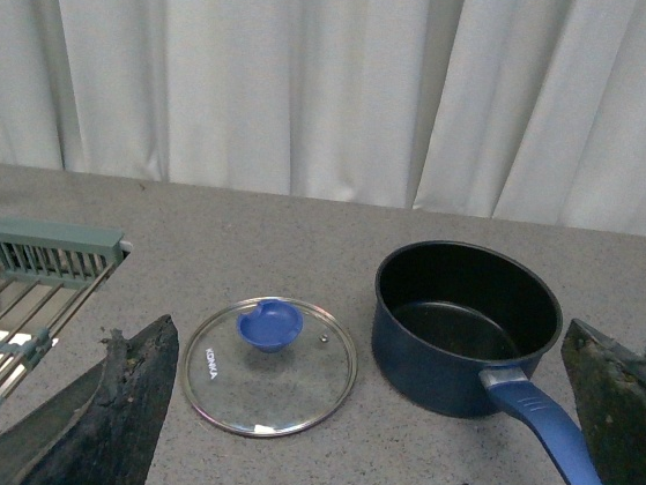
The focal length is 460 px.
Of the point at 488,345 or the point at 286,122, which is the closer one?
the point at 488,345

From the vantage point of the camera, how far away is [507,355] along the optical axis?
0.469 m

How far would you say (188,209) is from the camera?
693 millimetres

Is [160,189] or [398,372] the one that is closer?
[398,372]

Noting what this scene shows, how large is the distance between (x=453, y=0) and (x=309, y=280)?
0.394 meters

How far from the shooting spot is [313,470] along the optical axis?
0.361m

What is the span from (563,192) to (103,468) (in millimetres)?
732

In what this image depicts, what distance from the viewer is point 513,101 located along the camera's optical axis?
63.3cm

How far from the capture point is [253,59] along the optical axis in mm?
631

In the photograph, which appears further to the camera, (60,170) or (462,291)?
(60,170)

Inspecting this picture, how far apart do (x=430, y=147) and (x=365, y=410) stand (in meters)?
0.392

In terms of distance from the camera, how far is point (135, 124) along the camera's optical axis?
0.714 m

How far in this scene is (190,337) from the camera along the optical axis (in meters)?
0.461

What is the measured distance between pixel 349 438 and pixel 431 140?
16.74 inches

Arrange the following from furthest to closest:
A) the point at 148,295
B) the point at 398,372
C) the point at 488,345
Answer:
the point at 148,295 > the point at 488,345 > the point at 398,372

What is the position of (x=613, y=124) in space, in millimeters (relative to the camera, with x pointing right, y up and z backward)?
(398, 163, -628)

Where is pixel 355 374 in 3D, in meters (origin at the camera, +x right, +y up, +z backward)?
(0.031, -0.125, -0.434)

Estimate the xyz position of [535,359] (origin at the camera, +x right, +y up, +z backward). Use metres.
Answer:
(0.171, -0.094, -0.368)

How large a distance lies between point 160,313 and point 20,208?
34.2 cm

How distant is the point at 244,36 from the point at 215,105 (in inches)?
4.36

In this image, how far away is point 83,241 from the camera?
23.94 inches

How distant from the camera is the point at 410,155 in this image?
0.679 metres

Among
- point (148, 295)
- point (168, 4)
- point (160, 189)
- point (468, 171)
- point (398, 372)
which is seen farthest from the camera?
point (160, 189)
